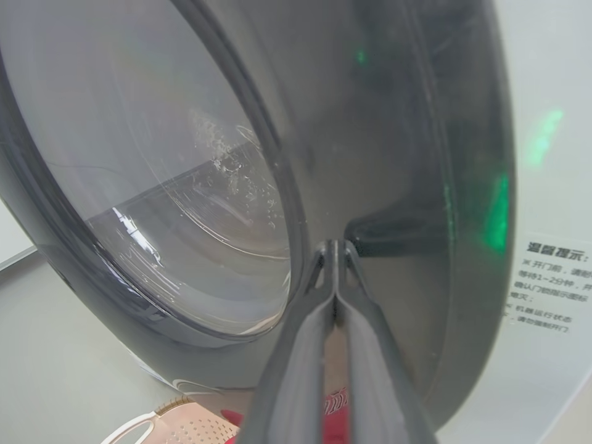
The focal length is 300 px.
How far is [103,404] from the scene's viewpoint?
53.0cm

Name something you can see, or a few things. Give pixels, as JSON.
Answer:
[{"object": "printed notice", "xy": [552, 290]}]

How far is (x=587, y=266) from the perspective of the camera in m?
0.095

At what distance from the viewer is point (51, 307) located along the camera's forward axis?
0.792 metres

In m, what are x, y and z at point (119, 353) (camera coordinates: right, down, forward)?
(-0.365, 0.271, 0.629)

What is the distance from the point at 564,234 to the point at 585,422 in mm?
506

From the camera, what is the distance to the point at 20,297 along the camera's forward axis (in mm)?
849

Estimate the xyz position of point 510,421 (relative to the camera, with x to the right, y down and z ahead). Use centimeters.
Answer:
(12.2, 11.4, 15.0)

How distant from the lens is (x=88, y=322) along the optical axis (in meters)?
0.726

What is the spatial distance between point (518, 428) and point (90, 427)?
628mm

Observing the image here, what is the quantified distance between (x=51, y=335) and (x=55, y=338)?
0.018 metres

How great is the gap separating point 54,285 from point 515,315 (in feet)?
3.577

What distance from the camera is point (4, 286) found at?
35.82 inches

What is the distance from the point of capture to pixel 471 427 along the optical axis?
0.550 feet

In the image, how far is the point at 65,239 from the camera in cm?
30.7
